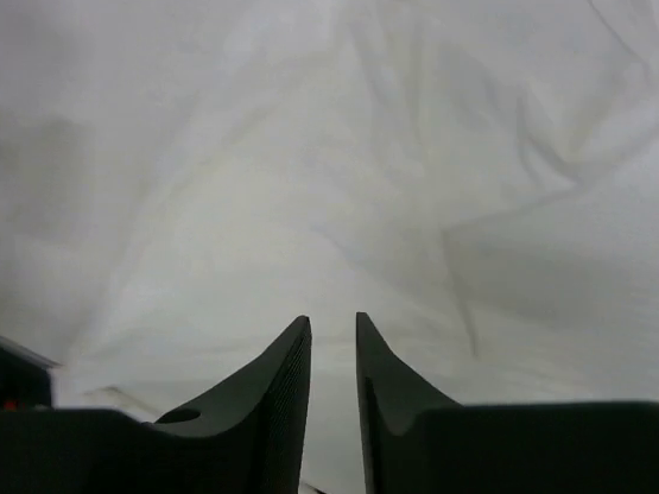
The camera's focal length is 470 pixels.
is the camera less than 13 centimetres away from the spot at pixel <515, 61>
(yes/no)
No

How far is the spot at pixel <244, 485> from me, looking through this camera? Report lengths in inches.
2.2 inches

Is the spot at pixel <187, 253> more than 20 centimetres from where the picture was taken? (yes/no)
Yes

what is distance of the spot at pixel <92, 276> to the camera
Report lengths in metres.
0.361 metres

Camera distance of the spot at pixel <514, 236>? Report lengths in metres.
0.191 metres

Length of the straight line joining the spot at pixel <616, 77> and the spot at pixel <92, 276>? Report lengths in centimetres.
35.6 centimetres

